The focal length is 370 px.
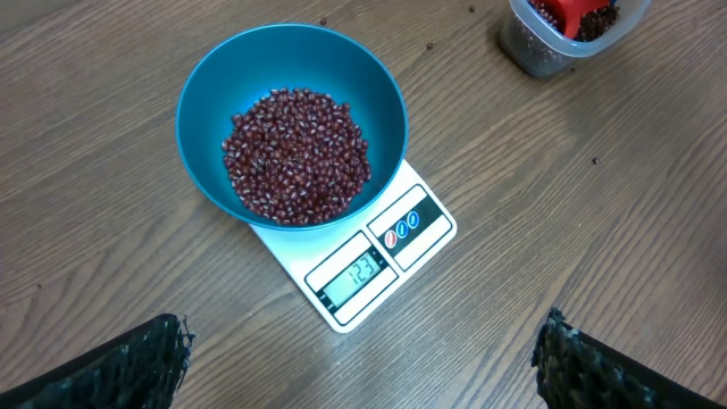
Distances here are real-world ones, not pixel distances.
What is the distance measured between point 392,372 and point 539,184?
24.7 cm

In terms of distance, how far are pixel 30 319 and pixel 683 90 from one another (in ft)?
2.422

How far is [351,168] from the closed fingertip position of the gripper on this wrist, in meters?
0.234

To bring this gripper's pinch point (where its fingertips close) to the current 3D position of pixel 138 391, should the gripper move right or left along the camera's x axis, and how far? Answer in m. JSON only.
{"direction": "left", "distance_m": 0.049}

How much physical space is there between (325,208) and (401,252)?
0.281ft

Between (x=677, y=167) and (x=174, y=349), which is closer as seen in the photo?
(x=174, y=349)

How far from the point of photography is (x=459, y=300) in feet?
1.152

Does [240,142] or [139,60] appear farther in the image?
[139,60]

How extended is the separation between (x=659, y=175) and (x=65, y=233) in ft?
2.021

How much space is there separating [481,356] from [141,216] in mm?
336

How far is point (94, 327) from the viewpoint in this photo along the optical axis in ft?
0.994

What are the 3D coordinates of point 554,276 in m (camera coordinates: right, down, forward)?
(0.192, 0.071, 0.371)

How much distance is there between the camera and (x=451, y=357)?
0.335 meters

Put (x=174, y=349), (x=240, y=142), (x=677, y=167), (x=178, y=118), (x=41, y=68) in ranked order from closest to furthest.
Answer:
(x=174, y=349) → (x=178, y=118) → (x=240, y=142) → (x=41, y=68) → (x=677, y=167)

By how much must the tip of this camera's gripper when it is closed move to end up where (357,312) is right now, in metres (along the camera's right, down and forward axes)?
(-0.006, 0.059, 0.225)

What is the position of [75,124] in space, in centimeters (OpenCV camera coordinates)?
(-27.7, -7.8, 34.9)

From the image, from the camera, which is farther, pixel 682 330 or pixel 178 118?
pixel 682 330

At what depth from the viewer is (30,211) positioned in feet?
1.055

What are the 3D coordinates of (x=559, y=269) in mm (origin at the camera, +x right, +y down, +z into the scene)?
(198, 65, 374)

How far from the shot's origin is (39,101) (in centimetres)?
35.1

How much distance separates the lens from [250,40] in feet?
0.947

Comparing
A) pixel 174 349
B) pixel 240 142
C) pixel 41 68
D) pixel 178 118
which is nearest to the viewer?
pixel 174 349

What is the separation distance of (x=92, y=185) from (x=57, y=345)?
5.42 inches

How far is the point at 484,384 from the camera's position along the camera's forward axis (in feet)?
1.093

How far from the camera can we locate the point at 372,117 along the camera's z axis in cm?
32.9

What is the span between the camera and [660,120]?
44.6 cm

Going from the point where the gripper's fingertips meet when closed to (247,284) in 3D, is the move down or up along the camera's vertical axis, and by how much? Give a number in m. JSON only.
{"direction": "down", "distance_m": 0.036}
